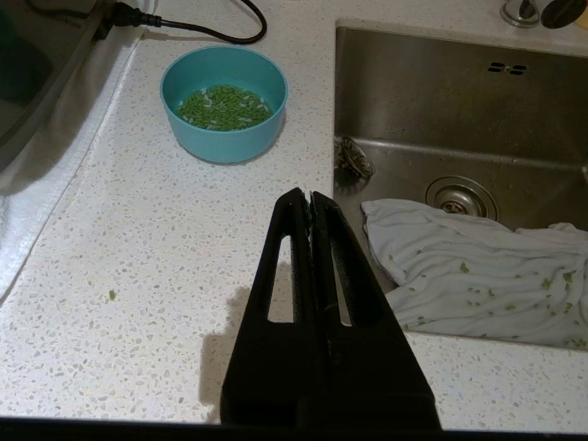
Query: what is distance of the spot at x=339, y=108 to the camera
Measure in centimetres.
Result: Around 58.6 centimetres
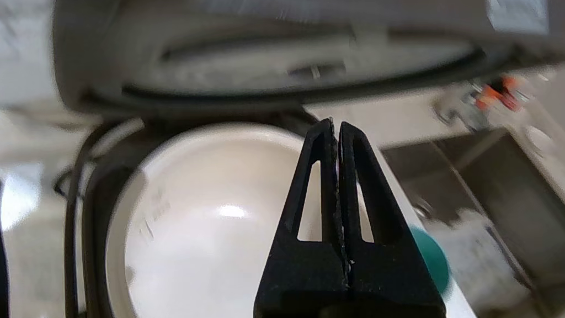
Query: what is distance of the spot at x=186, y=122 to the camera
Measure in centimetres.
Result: Around 37.0 centimetres
